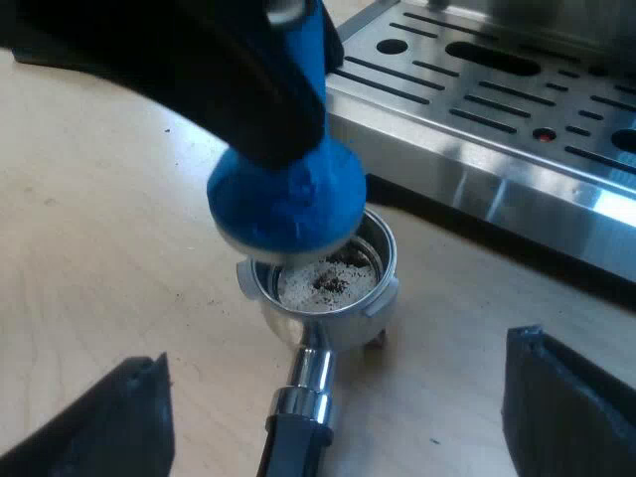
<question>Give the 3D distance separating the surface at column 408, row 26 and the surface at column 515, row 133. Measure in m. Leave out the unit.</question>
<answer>0.123</answer>
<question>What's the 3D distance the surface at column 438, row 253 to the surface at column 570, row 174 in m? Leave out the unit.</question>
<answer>0.079</answer>
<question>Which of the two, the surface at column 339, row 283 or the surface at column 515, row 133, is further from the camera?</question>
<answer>surface at column 515, row 133</answer>
